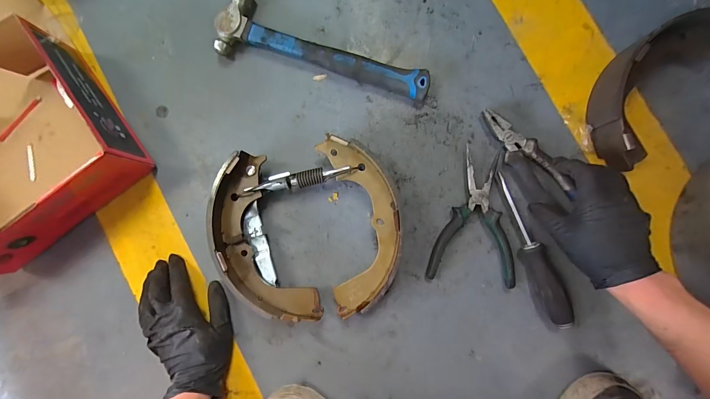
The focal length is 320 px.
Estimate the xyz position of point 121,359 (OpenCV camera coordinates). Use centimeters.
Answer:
(-33.8, 23.2, 45.6)

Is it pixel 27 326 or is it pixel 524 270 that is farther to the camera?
pixel 27 326

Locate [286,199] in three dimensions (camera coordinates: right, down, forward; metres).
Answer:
(-0.099, 0.000, 0.457)

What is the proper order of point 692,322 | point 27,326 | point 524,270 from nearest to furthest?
point 692,322, point 524,270, point 27,326

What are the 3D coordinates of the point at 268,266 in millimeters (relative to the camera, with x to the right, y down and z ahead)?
(-118, 91, 432)

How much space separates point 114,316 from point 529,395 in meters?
0.599

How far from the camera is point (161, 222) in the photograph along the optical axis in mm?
465

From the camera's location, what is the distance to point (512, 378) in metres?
0.432

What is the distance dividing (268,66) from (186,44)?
133mm

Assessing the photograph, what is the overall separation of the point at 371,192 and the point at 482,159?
0.167m

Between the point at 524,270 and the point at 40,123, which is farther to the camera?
the point at 40,123

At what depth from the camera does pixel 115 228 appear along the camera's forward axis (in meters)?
0.465

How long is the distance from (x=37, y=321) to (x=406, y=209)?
1.867 feet

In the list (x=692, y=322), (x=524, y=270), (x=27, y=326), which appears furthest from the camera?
(x=27, y=326)

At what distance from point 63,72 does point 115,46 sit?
0.105 metres

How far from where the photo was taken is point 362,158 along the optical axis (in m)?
0.420

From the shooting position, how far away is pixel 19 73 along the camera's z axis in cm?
46.9

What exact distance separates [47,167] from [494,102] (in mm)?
676

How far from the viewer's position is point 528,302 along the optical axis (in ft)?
1.408

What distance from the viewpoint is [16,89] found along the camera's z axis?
48.1cm

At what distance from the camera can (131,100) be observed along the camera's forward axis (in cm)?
47.4

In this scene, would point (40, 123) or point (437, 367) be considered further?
point (40, 123)

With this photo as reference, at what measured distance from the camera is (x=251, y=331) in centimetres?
45.1
